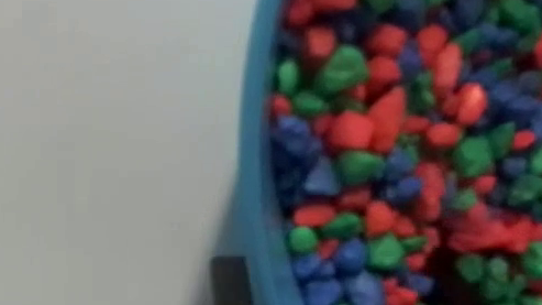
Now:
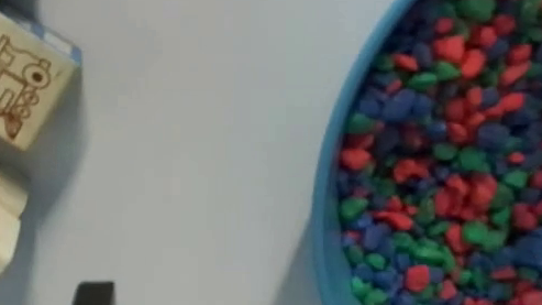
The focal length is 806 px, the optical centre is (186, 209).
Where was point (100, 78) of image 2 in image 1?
out of view
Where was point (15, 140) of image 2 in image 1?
out of view
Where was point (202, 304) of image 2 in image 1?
out of view
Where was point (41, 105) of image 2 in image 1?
out of view
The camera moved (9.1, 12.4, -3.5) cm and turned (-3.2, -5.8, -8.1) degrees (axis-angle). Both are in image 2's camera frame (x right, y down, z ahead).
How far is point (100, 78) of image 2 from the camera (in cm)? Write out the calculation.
Same point in image 1: out of view, so can't triangulate
Depth by eye ≈ 25.9 cm
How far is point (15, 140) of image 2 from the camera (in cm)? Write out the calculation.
Same point in image 1: out of view, so can't triangulate
Depth by eye ≈ 23.4 cm
